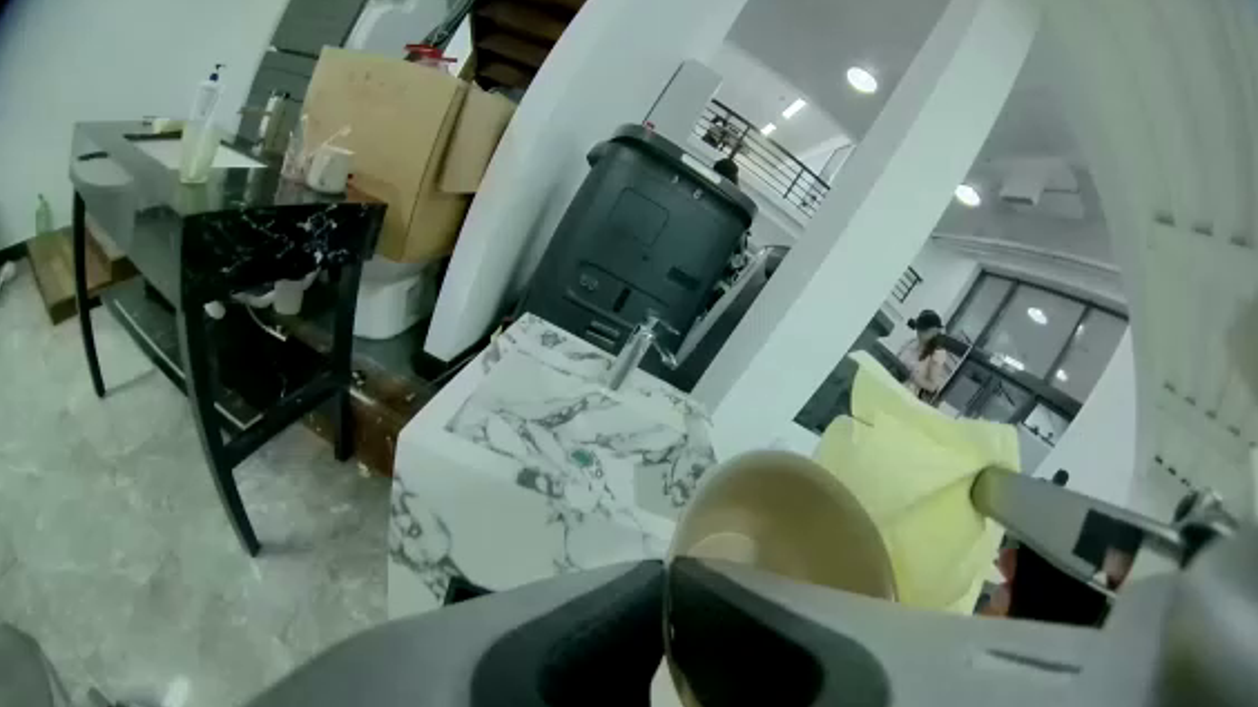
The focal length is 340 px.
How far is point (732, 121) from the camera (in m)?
4.905
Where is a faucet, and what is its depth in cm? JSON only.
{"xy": [641, 340], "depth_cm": 63.8}
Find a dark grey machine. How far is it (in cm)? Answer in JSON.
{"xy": [652, 228], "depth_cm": 95.8}
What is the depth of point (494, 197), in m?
0.793
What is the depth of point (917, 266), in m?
6.112
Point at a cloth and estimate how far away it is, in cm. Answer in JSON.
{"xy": [908, 460], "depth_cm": 15.6}
